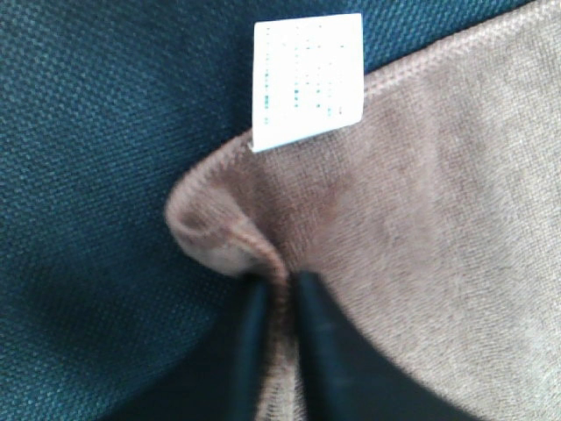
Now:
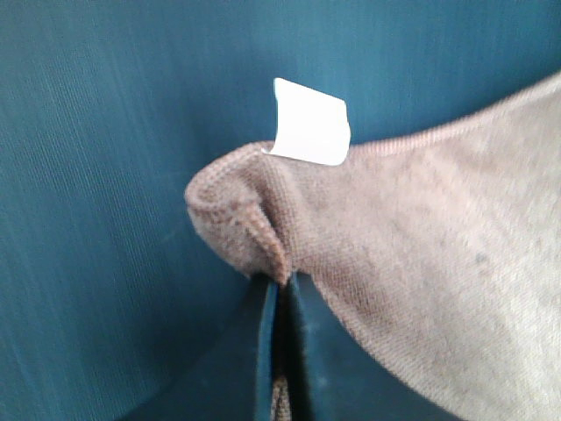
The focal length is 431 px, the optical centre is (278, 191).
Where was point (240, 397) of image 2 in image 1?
on the gripper
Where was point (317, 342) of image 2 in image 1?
on the gripper
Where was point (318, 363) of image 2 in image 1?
on the gripper
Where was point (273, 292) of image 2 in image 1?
on the gripper
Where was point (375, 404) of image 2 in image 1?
on the gripper
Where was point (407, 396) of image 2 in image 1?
on the gripper
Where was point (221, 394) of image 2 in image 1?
on the gripper
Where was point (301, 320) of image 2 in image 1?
on the gripper
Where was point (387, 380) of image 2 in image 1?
on the gripper
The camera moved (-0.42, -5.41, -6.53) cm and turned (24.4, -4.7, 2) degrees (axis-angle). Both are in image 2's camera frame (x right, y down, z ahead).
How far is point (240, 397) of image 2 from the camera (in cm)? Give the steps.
Same point in image 1: it moves with the camera, so can't triangulate
Depth ≈ 6.4 cm
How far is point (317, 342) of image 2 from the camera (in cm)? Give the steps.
Same point in image 1: it moves with the camera, so can't triangulate
Depth ≈ 8.2 cm
